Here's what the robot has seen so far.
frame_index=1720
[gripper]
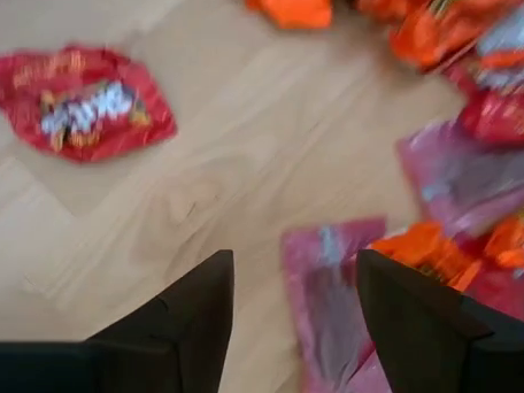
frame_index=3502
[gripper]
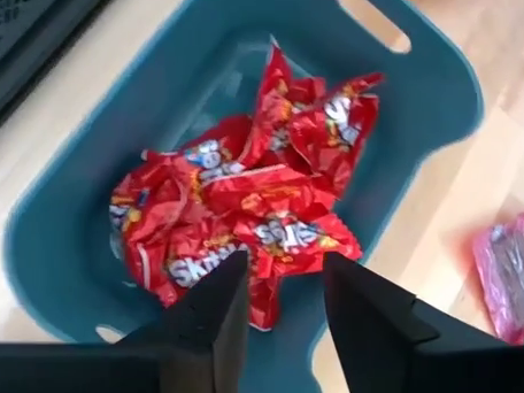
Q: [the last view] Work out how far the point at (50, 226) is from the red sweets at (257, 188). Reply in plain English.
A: The actual distance between the point at (50, 226) and the red sweets at (257, 188) is close to 9.7 cm.
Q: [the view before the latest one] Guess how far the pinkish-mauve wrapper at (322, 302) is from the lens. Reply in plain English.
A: The range from the camera to the pinkish-mauve wrapper at (322, 302) is 20.8 cm.
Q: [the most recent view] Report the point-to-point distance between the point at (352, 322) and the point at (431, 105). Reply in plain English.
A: A string stretched from the point at (352, 322) to the point at (431, 105) would measure 16.3 cm.
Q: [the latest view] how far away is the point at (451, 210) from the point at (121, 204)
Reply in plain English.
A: The actual distance between the point at (121, 204) and the point at (451, 210) is close to 22.5 cm.
